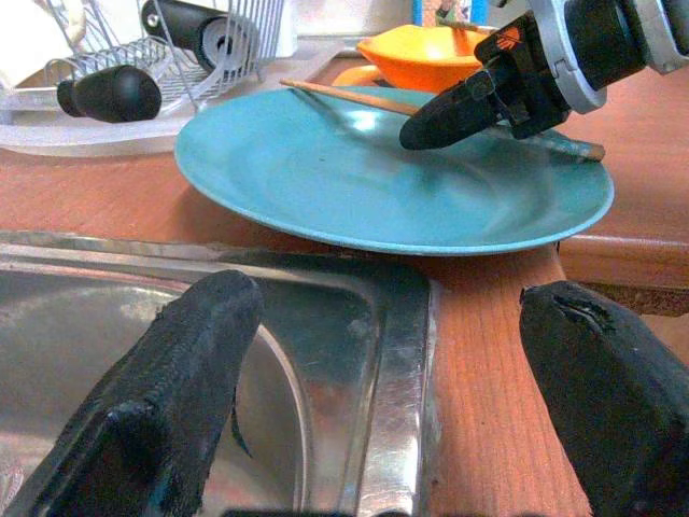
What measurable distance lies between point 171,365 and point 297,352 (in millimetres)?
106

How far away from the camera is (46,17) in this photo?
39.2cm

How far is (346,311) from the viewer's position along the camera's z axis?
18.4 cm

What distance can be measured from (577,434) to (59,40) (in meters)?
0.50

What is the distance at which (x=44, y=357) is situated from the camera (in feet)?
0.85

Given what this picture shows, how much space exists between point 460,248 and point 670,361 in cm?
9.7

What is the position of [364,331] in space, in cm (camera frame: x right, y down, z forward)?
(0.6, 2.8, 17.4)

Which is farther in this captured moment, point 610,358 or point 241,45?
point 241,45

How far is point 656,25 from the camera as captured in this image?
187mm

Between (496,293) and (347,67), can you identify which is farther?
(347,67)

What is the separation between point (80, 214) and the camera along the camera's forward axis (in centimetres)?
27.3

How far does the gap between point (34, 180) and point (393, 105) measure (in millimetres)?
268

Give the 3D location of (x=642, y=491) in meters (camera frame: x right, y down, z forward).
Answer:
(0.042, 0.033, 0.062)

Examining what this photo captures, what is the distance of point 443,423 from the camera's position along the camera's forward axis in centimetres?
14.2

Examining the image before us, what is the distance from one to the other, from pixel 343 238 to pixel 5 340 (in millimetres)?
230

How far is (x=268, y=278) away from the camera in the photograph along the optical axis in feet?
0.67

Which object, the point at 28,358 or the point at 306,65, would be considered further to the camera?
the point at 306,65

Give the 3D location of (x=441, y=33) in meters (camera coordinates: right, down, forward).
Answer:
(0.106, -0.257, 0.492)

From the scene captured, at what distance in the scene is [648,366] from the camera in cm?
6.4

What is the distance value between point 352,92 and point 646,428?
0.966ft

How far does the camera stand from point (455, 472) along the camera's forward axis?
129mm

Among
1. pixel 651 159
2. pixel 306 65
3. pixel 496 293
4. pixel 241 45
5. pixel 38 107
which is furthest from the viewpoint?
pixel 306 65

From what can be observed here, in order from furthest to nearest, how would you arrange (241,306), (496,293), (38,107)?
(38,107)
(496,293)
(241,306)
